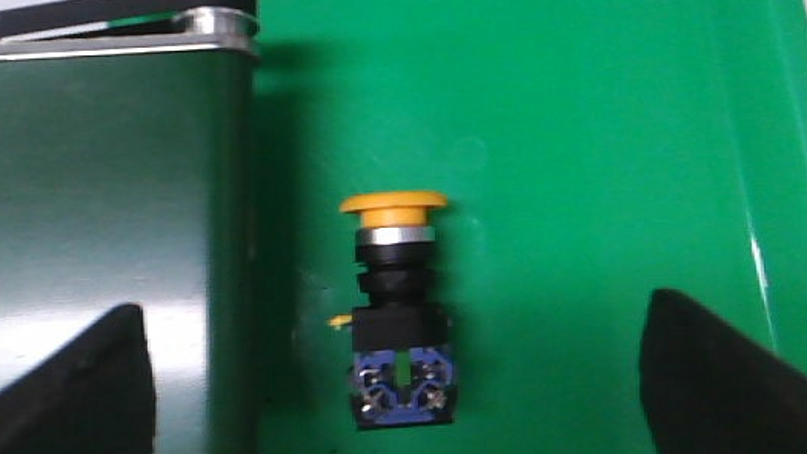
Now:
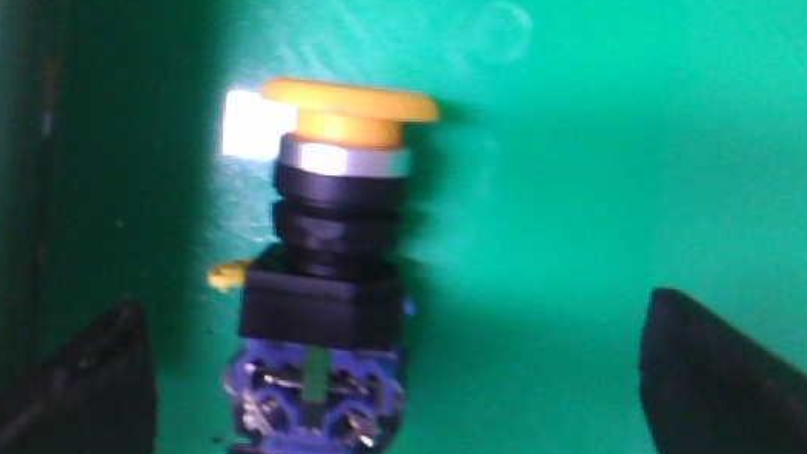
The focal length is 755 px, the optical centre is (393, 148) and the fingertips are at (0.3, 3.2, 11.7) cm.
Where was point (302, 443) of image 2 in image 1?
[401, 414]
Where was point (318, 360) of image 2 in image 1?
[404, 358]
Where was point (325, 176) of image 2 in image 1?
[388, 245]
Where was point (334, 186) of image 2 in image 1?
[395, 250]
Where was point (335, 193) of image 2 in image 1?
[397, 253]
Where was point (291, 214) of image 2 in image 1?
[373, 273]
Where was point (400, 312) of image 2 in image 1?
[445, 324]
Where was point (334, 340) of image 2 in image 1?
[410, 342]
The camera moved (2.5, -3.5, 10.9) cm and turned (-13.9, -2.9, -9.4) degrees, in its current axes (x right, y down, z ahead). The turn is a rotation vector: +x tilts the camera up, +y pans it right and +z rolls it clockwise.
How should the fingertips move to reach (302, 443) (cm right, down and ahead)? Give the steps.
Same point in image 1: (401, 414)
Lens distortion: small
Without the rotation = (401, 414) rotated by (13.9, 2.9, 9.4) degrees = (411, 223)
Disparity in y = 223 - 443 = -220 px
Pixels from centre = 223 - 148 = 75 px
Depth = (focal length · move down - pixels from centre · move ahead) / disparity = (755 · (-3.5) - 75 · 10.9) / (-220) = (-2642.5 - 817.5) / (-220) = -3460 / (-220) = 15.7 cm
Right of the camera = (x - centre x) · depth / focal length = (302 - 393) · 15.7 / 755 = -1.9 cm
Down from the camera = (y - centre y) · depth / focal length = (443 - 148) · 15.7 / 755 = 6.1 cm
From the fingertips = (right, down, depth) - fingertips = (-1.9, 6.1, 15.7) - (0.3, 3.2, 11.7) = (-2.2, 2.9, 4.0) cm
Between the fingers? no
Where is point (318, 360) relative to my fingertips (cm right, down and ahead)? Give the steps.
Same point in image 1: (404, 358)
Lens distortion: small
Without the rotation = (404, 358) rotated by (13.9, 2.9, 9.4) degrees = (423, 173)
Disparity in y = 173 - 360 = -187 px
Pixels from centre = 173 - 148 = 25 px
Depth = (focal length · move down - pixels from centre · move ahead) / disparity = (755 · (-3.5) - 25 · 10.9) / (-187) = (-2642.5 - 272.5) / (-187) = -2915 / (-187) = 15.6 cm
Right of the camera = (x - centre x) · depth / focal length = (318 - 393) · 15.6 / 755 = -1.5 cm
Down from the camera = (y - centre y) · depth / focal length = (360 - 148) · 15.6 / 755 = 4.4 cm
From the fingertips = (right, down, depth) - fingertips = (-1.5, 4.4, 15.6) - (0.3, 3.2, 11.7) = (-1.8, 1.2, 3.9) cm
Between the fingers? no
